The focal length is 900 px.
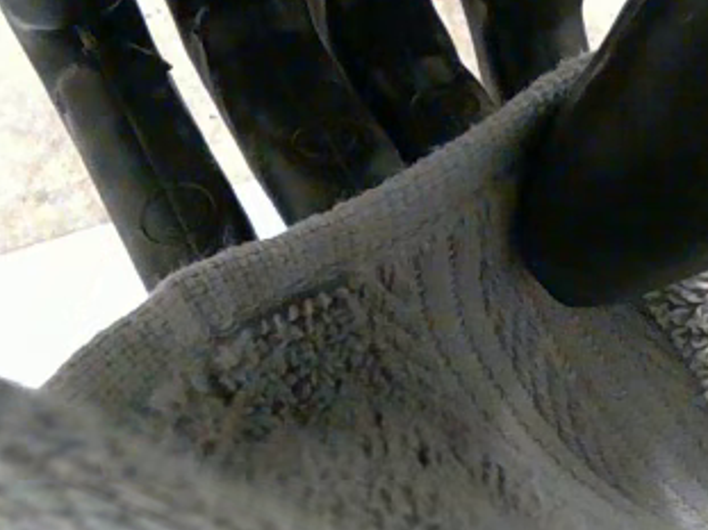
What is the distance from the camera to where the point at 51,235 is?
2.033 ft

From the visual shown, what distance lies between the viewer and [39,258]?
0.59m

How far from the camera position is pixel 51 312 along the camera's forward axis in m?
0.51

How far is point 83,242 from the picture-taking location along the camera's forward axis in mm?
603

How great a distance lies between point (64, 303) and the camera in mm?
513
